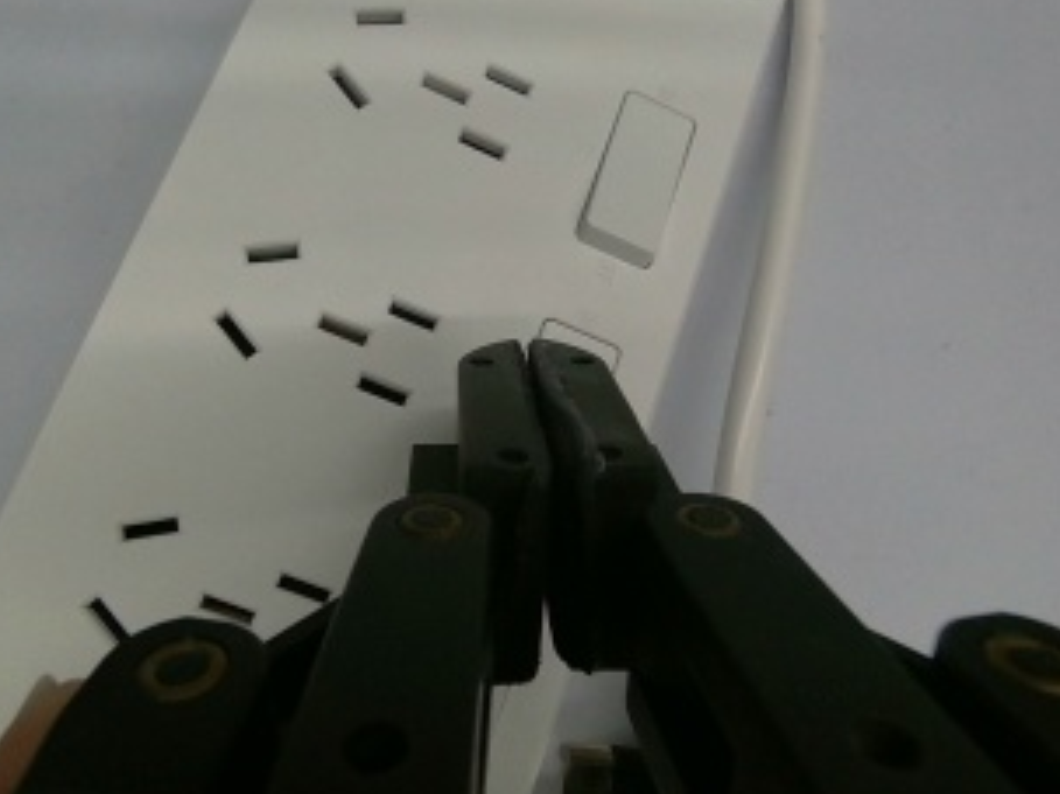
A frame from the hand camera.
Q: To shift a zoomed-in viewing window from the power strip over to the white rocker switch, would the window move left or right?
a) left
b) right
A: b
Q: After the wrist spins the camera 180 degrees about its viewing axis, where does the power strip appear, left or right?
a) left
b) right
A: b
